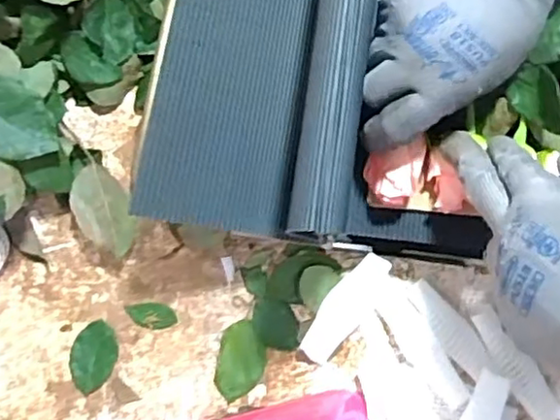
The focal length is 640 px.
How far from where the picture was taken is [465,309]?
47.2 cm

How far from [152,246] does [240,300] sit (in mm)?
78

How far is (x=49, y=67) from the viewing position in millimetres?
491

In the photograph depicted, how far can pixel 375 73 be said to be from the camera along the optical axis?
0.366m

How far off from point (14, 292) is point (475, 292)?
0.342 m

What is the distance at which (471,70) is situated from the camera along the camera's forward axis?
0.334 metres

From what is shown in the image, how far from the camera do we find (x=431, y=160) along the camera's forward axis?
40.3 centimetres

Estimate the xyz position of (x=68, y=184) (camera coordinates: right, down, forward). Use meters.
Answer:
(-0.149, -0.021, 0.493)

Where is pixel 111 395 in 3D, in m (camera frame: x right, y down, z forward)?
(-0.116, 0.128, 0.509)

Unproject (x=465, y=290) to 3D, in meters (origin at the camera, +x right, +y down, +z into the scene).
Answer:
(0.139, 0.059, 0.481)

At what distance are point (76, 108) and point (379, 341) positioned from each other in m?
0.296

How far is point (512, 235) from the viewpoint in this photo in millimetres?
306

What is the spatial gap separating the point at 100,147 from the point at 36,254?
3.55 inches

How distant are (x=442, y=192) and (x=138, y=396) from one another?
266 mm

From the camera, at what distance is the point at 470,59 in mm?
332

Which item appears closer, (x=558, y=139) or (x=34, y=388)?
(x=558, y=139)

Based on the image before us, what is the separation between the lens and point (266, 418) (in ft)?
1.592

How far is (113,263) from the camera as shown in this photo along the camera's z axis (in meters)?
0.519

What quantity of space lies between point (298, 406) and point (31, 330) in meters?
0.203
